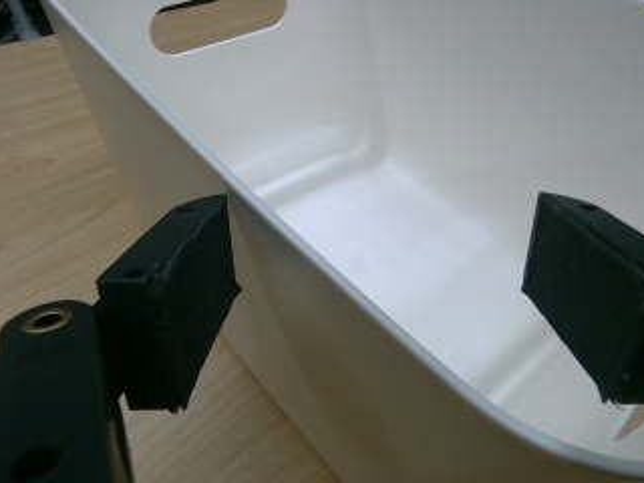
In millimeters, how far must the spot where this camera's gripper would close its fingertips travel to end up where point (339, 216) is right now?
170

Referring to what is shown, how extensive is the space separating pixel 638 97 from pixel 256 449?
246 millimetres

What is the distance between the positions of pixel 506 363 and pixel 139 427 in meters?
0.176

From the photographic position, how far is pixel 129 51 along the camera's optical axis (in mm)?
246

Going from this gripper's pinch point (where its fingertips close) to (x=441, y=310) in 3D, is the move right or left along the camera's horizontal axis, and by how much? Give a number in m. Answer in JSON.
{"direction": "right", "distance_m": 0.052}

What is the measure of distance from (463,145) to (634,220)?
0.105 metres

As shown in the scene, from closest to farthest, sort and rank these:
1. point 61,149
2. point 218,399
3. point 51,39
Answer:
point 218,399 → point 61,149 → point 51,39

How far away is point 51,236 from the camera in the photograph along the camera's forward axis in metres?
0.271

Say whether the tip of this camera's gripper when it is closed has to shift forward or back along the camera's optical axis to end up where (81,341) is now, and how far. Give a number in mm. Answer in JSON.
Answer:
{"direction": "back", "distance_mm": 42}

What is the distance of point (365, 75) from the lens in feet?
0.983

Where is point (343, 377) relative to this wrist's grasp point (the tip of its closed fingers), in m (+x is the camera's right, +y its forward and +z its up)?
(-0.008, 0.002, -0.039)

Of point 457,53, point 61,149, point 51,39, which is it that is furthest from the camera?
point 51,39

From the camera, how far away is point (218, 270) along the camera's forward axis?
0.097 m

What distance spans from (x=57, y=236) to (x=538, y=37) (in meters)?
0.295

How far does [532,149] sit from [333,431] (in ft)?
0.621

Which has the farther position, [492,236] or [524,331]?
[492,236]

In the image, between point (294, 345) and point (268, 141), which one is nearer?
point (294, 345)

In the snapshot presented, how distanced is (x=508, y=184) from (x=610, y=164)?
5.6 cm

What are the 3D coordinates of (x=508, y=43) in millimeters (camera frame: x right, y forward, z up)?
(104, 234, 110)

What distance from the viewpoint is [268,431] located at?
0.201 meters

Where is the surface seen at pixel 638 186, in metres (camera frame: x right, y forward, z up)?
(0.163, 0.210, 0.028)

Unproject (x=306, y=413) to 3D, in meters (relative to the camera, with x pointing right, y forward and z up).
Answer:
(-0.005, 0.170, -0.067)

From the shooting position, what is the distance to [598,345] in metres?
0.079

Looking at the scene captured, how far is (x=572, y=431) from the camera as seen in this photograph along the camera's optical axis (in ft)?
0.629

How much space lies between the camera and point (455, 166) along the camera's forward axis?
0.278 metres

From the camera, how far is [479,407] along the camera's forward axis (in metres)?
0.069

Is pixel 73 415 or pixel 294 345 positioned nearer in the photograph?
pixel 73 415
